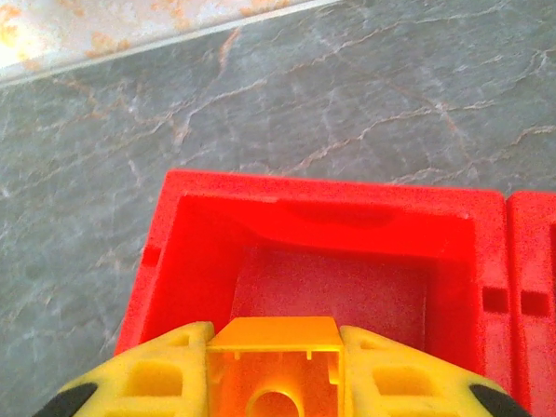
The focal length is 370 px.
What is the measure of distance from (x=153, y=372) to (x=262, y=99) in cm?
20.4

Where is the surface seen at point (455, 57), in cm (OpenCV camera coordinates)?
(11.2, -9.5, 22.6)

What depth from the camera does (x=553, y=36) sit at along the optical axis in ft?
0.711

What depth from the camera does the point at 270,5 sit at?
279mm

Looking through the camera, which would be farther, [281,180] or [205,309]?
[205,309]

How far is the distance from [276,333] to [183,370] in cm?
2.4

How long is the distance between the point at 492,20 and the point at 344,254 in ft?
0.604

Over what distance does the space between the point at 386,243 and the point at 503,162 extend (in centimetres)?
9.8

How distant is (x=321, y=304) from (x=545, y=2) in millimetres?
236

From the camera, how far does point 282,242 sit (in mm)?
179

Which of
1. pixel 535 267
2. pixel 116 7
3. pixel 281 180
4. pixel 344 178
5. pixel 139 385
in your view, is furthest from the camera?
pixel 116 7

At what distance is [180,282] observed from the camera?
13.9cm

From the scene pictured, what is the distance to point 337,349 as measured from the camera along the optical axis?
7.7 centimetres

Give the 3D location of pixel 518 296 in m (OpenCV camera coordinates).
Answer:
(0.068, 0.025, 0.101)

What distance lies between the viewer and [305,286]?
0.191m

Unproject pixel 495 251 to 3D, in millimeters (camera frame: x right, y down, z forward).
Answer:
(65, 13, 107)

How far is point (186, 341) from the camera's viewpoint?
82 mm

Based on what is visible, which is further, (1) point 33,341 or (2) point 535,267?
(1) point 33,341

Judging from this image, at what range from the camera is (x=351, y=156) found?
21.6 centimetres

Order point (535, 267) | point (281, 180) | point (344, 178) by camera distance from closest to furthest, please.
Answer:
point (535, 267), point (281, 180), point (344, 178)

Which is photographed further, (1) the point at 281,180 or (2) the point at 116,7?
(2) the point at 116,7

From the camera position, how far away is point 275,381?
0.271ft

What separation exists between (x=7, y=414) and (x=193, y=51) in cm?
25.9
